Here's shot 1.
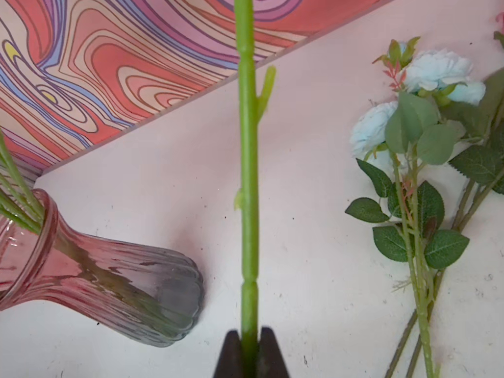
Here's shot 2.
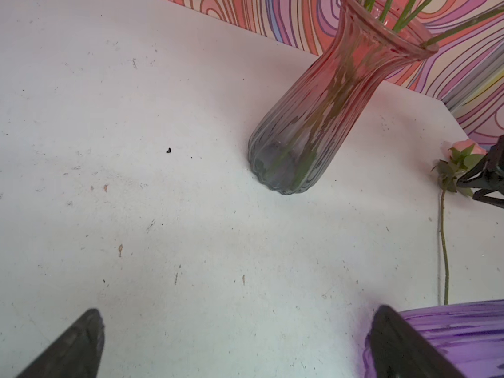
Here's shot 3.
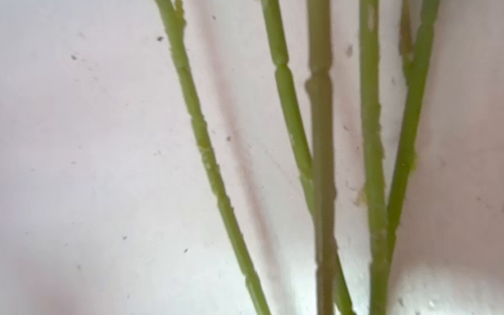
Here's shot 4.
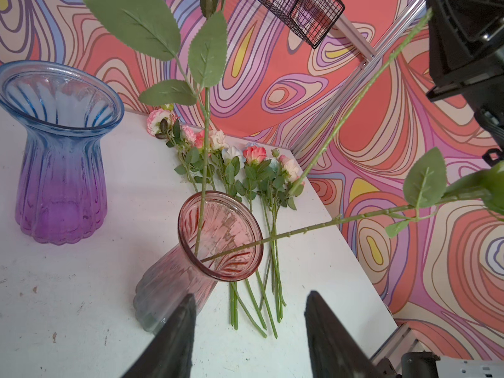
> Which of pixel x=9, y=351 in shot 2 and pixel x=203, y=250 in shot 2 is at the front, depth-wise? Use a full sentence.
In the comparison between pixel x=9, y=351 in shot 2 and pixel x=203, y=250 in shot 2, the closer to the camera is pixel x=9, y=351 in shot 2.
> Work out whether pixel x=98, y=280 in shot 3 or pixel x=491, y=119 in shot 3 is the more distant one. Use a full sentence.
Of pixel x=98, y=280 in shot 3 and pixel x=491, y=119 in shot 3, the one sitting further away is pixel x=98, y=280 in shot 3.
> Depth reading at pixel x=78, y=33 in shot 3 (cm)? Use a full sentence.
Pixel x=78, y=33 in shot 3 has a depth from the camera of 17.8 cm.
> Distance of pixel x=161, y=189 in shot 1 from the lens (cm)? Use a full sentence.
The z-distance from the camera to pixel x=161, y=189 in shot 1 is 55.0 cm.
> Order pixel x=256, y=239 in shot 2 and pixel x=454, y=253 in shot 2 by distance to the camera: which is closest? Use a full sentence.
From the camera's viewpoint, the closer of pixel x=256, y=239 in shot 2 and pixel x=454, y=253 in shot 2 is pixel x=256, y=239 in shot 2.
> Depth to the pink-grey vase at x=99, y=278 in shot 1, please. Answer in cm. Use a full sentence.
The depth at the pink-grey vase at x=99, y=278 in shot 1 is 31.5 cm.
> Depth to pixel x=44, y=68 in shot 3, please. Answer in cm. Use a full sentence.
From the lens, pixel x=44, y=68 in shot 3 is about 19.3 cm away.
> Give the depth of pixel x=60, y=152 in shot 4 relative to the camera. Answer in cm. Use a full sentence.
The range from the camera to pixel x=60, y=152 in shot 4 is 21.9 cm.
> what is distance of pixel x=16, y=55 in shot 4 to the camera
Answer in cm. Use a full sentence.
The camera is separated from pixel x=16, y=55 in shot 4 by 42.8 cm.
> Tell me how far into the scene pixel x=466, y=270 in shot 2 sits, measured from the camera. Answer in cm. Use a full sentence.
The camera is separated from pixel x=466, y=270 in shot 2 by 47.3 cm.
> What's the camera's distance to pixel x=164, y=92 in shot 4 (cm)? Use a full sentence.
Seen from the camera, pixel x=164, y=92 in shot 4 lies at a depth of 18.4 cm.
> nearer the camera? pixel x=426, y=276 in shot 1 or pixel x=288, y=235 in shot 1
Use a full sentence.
Comparing how far pixel x=426, y=276 in shot 1 and pixel x=288, y=235 in shot 1 are from the camera, the nearer is pixel x=426, y=276 in shot 1.
